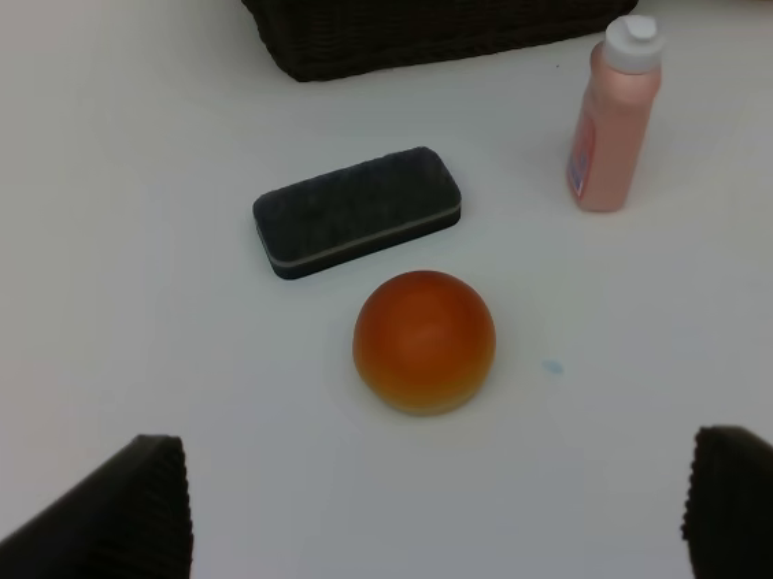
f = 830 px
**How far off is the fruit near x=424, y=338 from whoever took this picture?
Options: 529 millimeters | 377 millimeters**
377 millimeters

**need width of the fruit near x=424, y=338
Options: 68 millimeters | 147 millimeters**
68 millimeters

